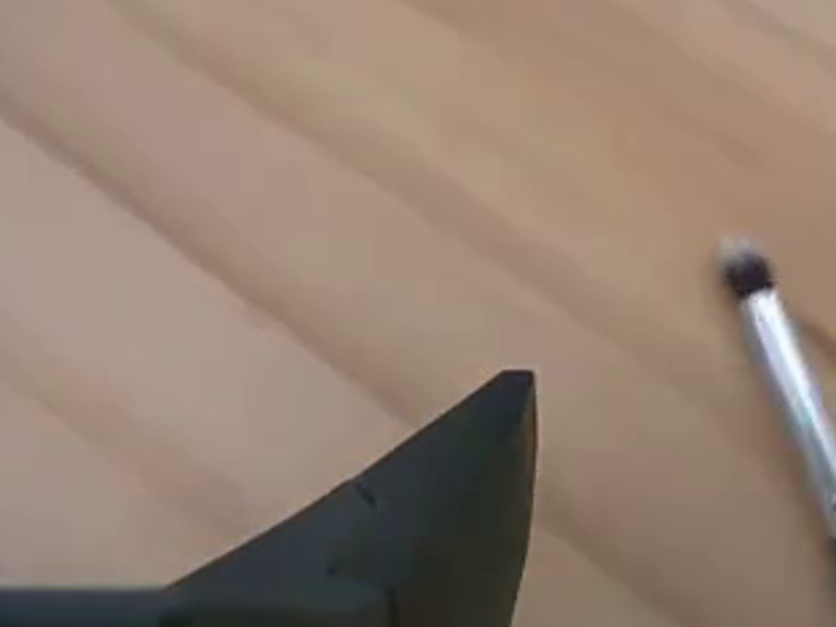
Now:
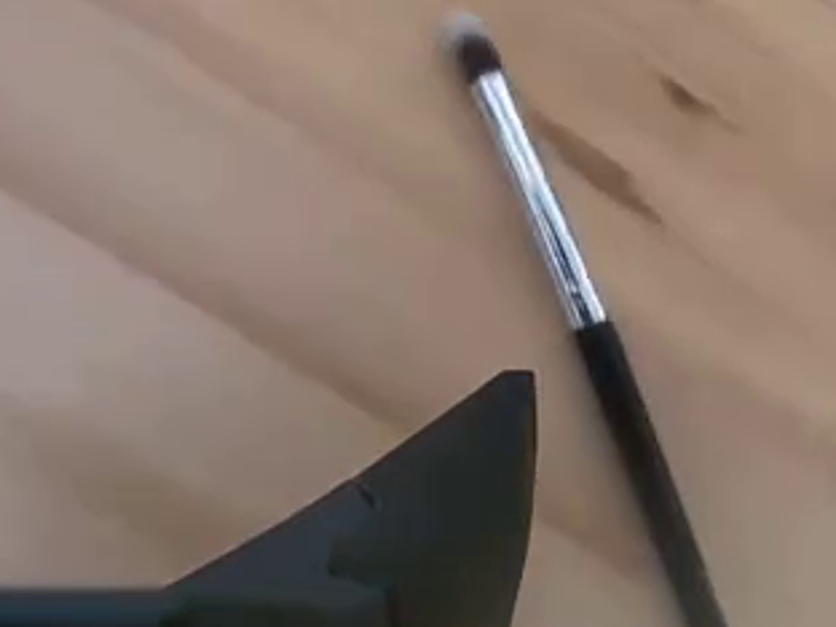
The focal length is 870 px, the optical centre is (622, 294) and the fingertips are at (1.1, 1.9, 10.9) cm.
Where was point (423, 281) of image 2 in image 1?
[694, 484]
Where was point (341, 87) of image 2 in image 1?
[631, 303]
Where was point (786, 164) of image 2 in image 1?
out of view
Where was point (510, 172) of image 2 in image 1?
[777, 387]
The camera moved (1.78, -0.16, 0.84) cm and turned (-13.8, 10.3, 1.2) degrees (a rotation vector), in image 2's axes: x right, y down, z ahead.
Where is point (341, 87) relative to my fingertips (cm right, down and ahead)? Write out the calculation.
In image 1: (631, 303)
Lens distortion: small
Corrected for the turn = (631, 303) rotated by (13.8, -10.3, -1.2) degrees = (468, 89)
Shift in x = 468 - 341 = 127 px
Pixels from centre = 468 - 622 = -154 px
Depth = (focal length * move right - pixels from centre * move ahead) / shift = (870 * 1.78 - (-154) * 0.84) / 127 = (1548.6 - (-129.36)) / 127 = 1677.96 / 127 = 13.2 cm
Right of the camera = (x - centre x) * depth / focal length = (341 - 622) * 13.2 / 870 = -4.3 cm
Down from the camera = (y - centre y) * depth / focal length = (87 - 294) * 13.2 / 870 = -3.1 cm
From the fingertips = (right, down, depth) - fingertips = (-4.3, -3.1, 13.2) - (1.1, 1.9, 10.9) = (-5.4, -5.0, 2.3) cm
Would closing now pinch that exact spot? no
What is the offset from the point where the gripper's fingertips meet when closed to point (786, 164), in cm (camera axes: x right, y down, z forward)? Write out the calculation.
In image 1: out of view, so can't triangulate
Depth ~ 14.7 cm
Right of the camera = (x - centre x) * depth / focal length = (786 - 622) * 14.7 / 870 = 2.8 cm
Down from the camera = (y - centre y) * depth / focal length = (164 - 294) * 14.7 / 870 = -2.2 cm
From the fingertips = (right, down, depth) - fingertips = (2.8, -2.2, 14.7) - (1.1, 1.9, 10.9) = (1.7, -4.1, 3.8) cm
Would closing now pinch that exact spot? no
